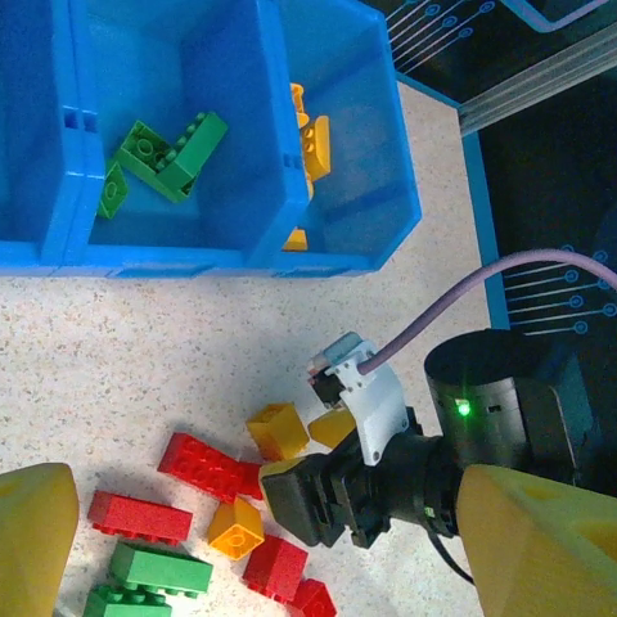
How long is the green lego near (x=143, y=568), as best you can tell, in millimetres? It's about 70mm long.
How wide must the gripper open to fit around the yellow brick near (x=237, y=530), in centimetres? Somewhere near 4.3cm.
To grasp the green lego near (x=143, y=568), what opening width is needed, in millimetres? 24mm or so.
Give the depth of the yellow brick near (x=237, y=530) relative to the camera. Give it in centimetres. 38.3cm.
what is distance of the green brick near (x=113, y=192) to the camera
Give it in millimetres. The green brick near (x=113, y=192) sits about 370mm away.
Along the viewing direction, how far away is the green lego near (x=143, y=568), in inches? About 12.8in.
